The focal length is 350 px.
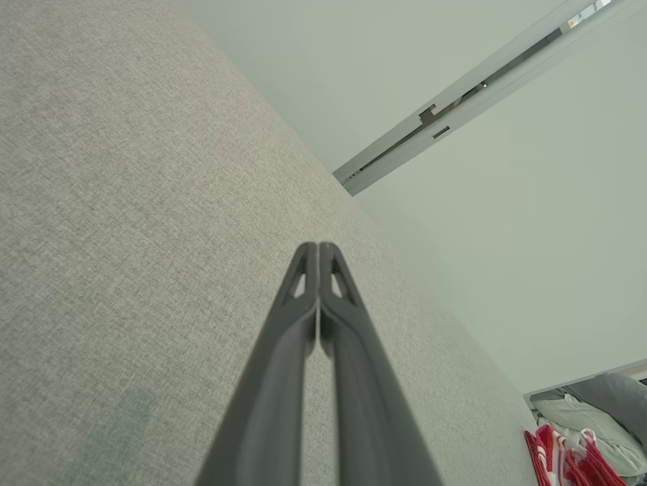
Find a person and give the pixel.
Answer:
(636, 424)

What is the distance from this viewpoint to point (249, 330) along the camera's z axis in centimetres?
20.7

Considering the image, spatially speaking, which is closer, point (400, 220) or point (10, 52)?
point (10, 52)

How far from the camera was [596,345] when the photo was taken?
102.4 centimetres

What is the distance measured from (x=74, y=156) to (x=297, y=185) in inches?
7.77

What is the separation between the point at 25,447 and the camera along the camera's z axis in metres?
0.114

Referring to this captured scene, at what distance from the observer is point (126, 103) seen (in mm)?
216

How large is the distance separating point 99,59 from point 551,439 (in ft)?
2.301

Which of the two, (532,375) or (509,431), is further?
(532,375)

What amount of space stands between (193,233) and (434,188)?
0.670m

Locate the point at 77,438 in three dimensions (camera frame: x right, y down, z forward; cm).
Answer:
(-9.5, 7.6, 12.6)

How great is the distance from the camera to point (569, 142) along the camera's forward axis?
2.280 feet

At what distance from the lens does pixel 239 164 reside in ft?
0.916

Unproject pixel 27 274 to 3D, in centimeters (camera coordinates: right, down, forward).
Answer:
(-12.3, 1.3, 13.4)

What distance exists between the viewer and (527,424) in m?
0.576

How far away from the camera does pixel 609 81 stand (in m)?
0.624

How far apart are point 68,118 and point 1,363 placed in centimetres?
13.1

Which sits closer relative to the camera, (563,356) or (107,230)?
(107,230)
